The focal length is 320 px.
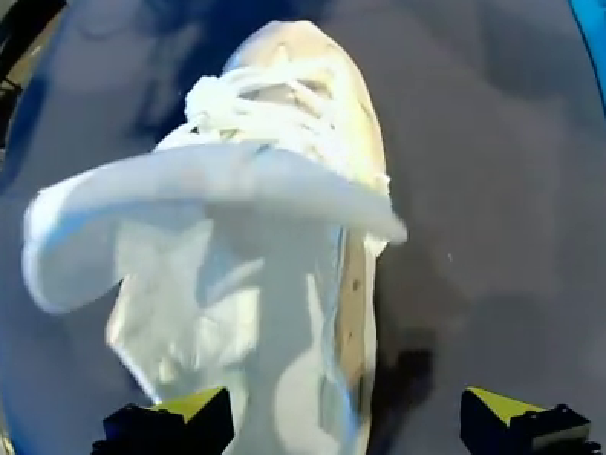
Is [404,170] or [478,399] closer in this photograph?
[478,399]

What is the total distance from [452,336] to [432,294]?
3.2 cm

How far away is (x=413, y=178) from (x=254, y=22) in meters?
0.187

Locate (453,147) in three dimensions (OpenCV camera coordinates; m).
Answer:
(0.102, -0.059, 0.203)

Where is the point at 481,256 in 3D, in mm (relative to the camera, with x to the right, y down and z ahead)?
(118, 17, 190)

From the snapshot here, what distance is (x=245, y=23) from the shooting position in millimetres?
233

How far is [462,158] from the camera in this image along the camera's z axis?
20.1 centimetres

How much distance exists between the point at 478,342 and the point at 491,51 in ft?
0.786

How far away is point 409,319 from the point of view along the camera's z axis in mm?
189

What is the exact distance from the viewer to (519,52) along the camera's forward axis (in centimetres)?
21.1

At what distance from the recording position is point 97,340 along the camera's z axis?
0.673ft

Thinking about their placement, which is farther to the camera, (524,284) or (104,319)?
(104,319)

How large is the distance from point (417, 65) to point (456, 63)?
0.035 m

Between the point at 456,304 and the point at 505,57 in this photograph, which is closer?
the point at 456,304

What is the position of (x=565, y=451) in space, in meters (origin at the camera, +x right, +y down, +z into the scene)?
(0.061, 0.051, 0.042)

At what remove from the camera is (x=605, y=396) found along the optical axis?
0.521 feet

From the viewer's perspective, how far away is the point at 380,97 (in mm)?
212

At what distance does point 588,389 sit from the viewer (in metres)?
0.163

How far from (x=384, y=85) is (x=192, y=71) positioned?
0.492 ft

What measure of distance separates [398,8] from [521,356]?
298 millimetres

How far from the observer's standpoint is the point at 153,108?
0.745 feet
